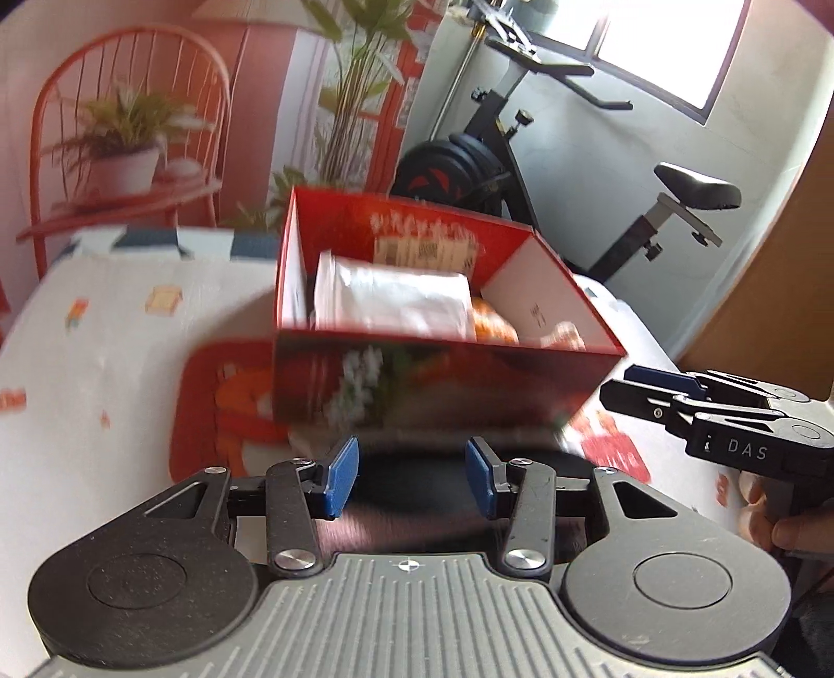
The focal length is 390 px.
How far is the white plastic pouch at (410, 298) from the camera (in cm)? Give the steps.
Physical size ≈ 14.7 cm
Opposite edges: (313, 290), (471, 304)
Apparent size = sqrt((471 - 313)^2 + (304 - 290)^2) = 159 px
Distance = focal length * physical size / apparent size = 390 * 14.7 / 159 = 36.1 cm
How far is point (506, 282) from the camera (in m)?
0.496
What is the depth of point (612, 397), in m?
0.208
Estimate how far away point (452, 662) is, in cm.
3.9
